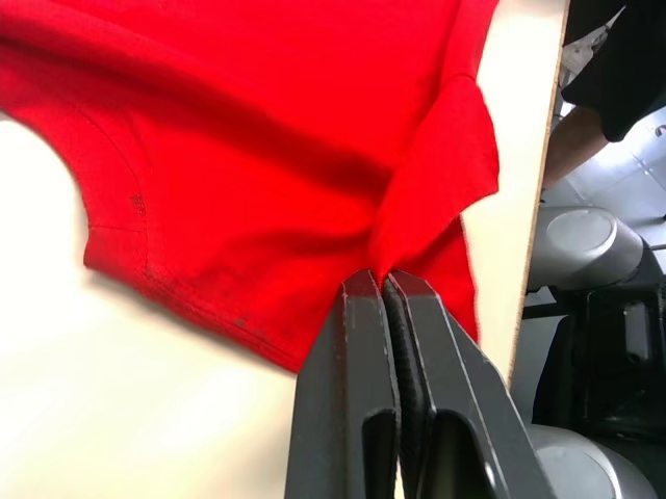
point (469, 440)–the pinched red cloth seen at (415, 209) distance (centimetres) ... 6.0
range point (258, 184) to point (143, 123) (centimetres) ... 4.6
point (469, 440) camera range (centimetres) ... 5.5
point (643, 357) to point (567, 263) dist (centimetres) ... 9.9
